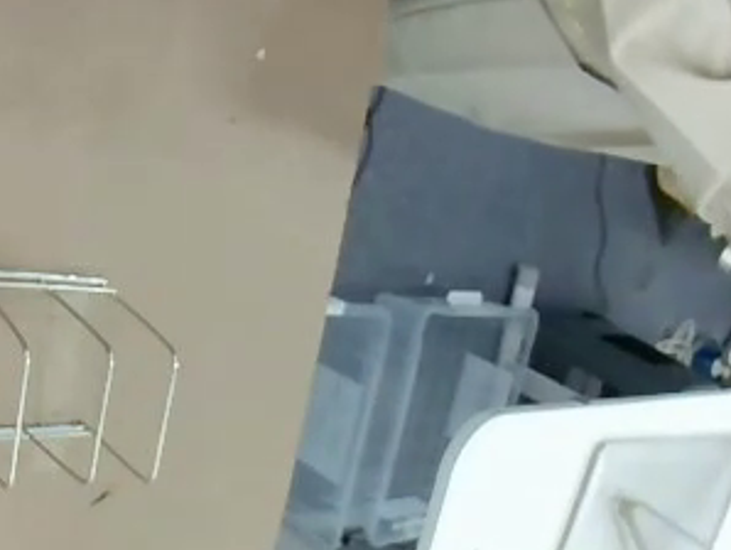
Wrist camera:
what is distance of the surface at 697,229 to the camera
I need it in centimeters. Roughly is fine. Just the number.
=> 256
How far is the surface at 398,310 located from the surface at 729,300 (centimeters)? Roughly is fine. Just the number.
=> 157
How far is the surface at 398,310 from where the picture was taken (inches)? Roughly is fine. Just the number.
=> 69
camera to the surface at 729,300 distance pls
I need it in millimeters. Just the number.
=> 2832
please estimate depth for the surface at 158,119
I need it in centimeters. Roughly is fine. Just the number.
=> 47
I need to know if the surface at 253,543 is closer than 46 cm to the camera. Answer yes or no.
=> no
